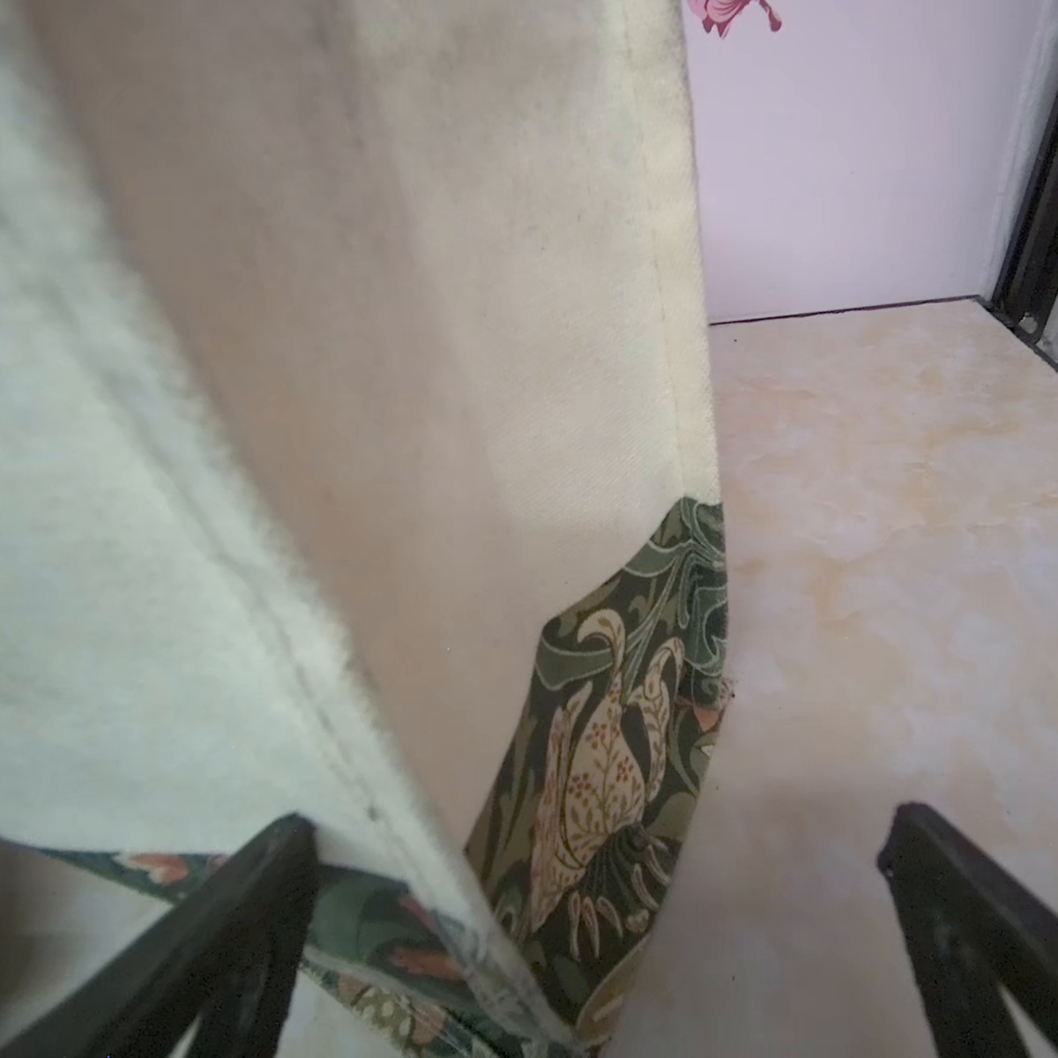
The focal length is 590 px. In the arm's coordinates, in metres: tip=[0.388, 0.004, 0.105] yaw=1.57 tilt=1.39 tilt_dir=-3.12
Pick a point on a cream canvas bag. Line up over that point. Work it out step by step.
Cream canvas bag: at (115, 541)
Going straight down, the gripper lands at: (643, 1035)
Error right in the picture: about -0.044 m
Error up in the picture: about 0.000 m
Picture right, in the arm's axes = (cos(yaw), sin(yaw)) = (cos(1.57), sin(1.57)) = (0.001, 1.000)
Picture up, in the arm's axes = (-sin(yaw), cos(yaw)) = (-1.000, 0.001)
Move = error right * picture right + error up * picture up = -0.044 * (0.001, 1.000) + 0.000 * (-1.000, 0.001) = (0.000, -0.044) m
New position = tip + move = (0.388, 0.004) + (0.000, -0.044) = (0.388, -0.040) m
Length of the move = sqrt(0.000^2 + (-0.044)^2) = 0.044 m
Lined up before the move (within 0.02 m)? 0.044 >= 0.02, so no
